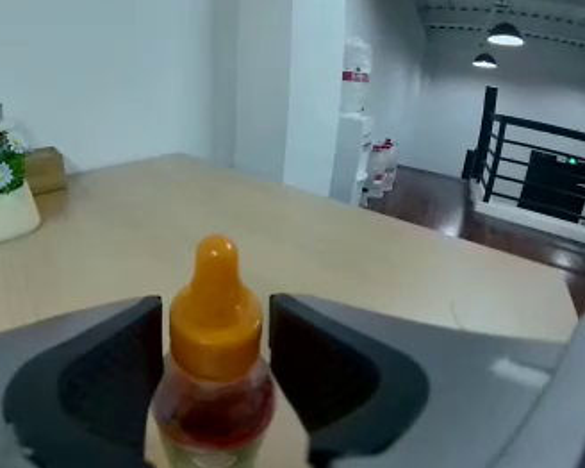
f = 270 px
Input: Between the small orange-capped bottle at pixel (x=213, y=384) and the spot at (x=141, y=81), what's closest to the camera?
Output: The small orange-capped bottle at pixel (x=213, y=384).
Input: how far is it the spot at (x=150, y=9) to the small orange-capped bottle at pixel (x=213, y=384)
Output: 34.3 inches.
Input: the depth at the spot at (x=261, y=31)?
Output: 31.3 inches.
